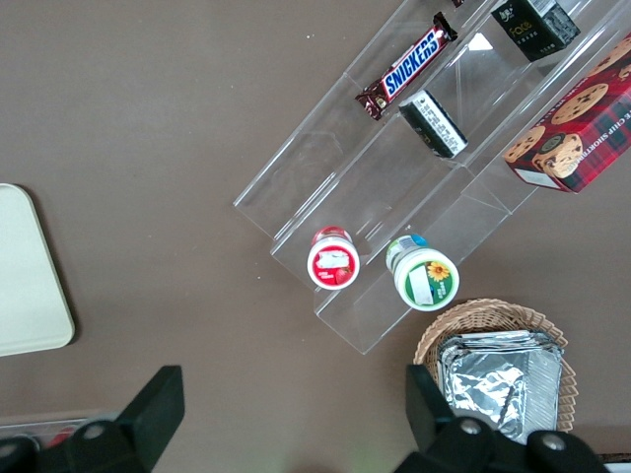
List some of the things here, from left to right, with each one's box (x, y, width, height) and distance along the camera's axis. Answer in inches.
white plastic board: [0, 184, 74, 172]; 23.6 in
clear acrylic tray: [235, 0, 396, 353]; 21.5 in
white plastic jar: [308, 227, 52, 63]; 15.5 in
candy bar: [355, 12, 102, 108]; 18.9 in
white plastic jar: [386, 235, 73, 76]; 13.2 in
wicker basket: [413, 300, 165, 132]; 21.6 in
silver foil package: [438, 330, 125, 113]; 20.6 in
small black box: [492, 0, 89, 61]; 14.7 in
red cookie box: [504, 34, 127, 158]; 11.9 in

